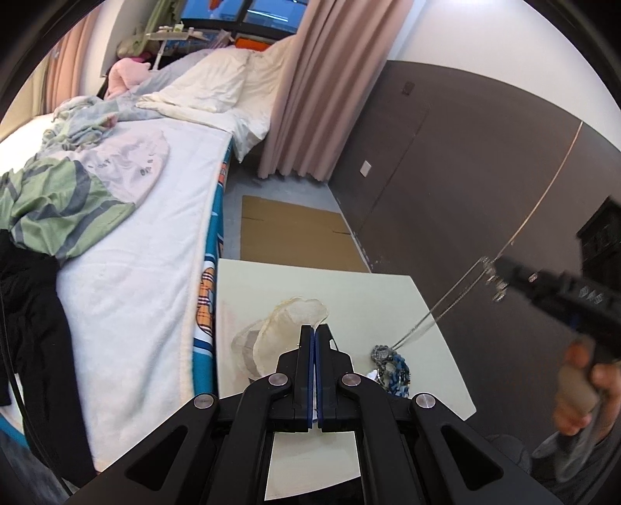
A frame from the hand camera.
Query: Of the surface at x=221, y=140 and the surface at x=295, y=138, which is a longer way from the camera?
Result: surface at x=295, y=138
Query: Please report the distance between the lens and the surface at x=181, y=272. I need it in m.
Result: 0.339
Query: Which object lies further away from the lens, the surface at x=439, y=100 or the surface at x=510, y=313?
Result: surface at x=439, y=100
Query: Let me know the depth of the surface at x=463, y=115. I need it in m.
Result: 0.731
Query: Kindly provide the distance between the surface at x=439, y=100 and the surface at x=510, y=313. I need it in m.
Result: 1.025
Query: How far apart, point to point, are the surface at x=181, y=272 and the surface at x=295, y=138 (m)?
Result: 1.443
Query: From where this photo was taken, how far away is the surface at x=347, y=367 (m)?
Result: 0.088
